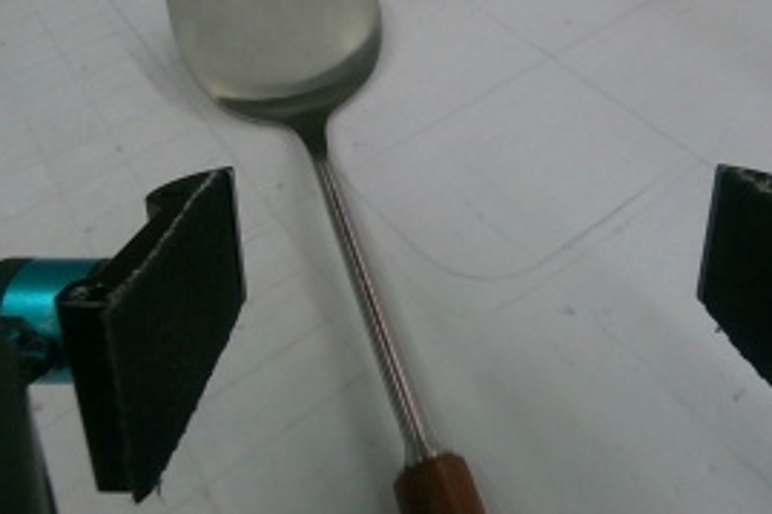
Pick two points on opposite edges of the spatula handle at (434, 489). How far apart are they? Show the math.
Actual size ~ 1.7 cm
Edge pixels: (397, 489), (474, 489)
Size in the image = 474 - 397 = 77 px
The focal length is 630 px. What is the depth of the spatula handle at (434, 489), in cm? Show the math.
Depth = focal length * actual size / size in the image = 630 * 1.7 / 77 = 13.9 cm
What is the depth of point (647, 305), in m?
0.177
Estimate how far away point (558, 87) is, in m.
0.238
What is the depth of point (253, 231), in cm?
19.9
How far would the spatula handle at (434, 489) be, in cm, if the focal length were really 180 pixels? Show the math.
Depth = focal length * actual size / size in the image = 180 * 1.7 / 77 = 4.0 cm
